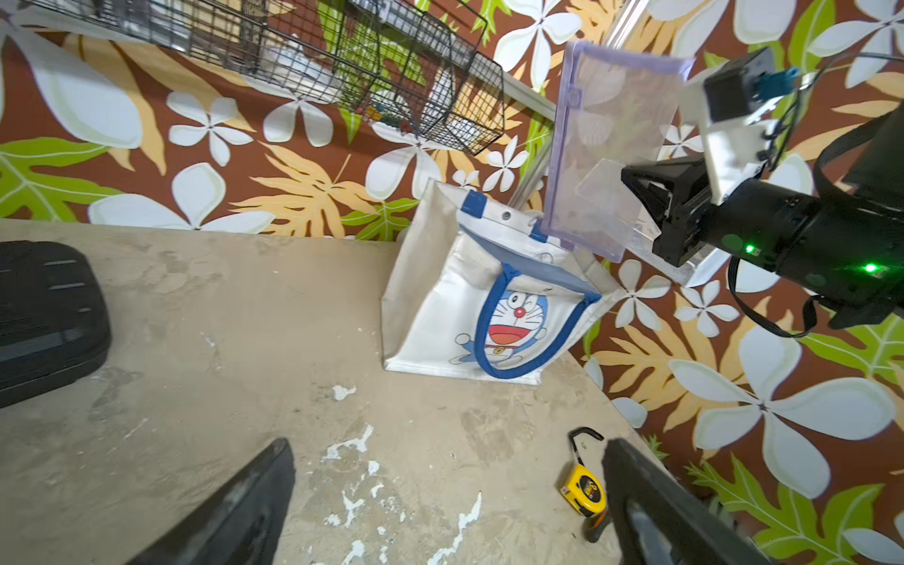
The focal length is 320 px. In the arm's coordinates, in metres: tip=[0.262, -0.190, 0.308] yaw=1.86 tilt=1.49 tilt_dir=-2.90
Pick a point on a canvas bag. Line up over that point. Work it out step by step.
Canvas bag: pixel (440, 302)
Going straight down, the gripper lands: below the image
Gap right in the image ≈ 0.061 m
Gap up in the image ≈ 0.292 m
Image right, in the arm's axes = (cos(yaw), sin(yaw)) = (cos(1.86), sin(1.86)) = (-0.285, 0.958)
Image up, in the arm's axes = (-sin(yaw), cos(yaw)) = (-0.958, -0.285)
Move = gap right * image right + gap up * image up = 0.061 * (-0.285, 0.958) + 0.292 * (-0.958, -0.285) = (-0.297, -0.025) m
New position = tip + move = (0.262, -0.190) + (-0.297, -0.025) = (-0.035, -0.215) m
Distance to move = sqrt((-0.297)^2 + (-0.025)^2) = 0.298 m
Lined up before moving (within 0.02 m)? 0.298 >= 0.02, so no
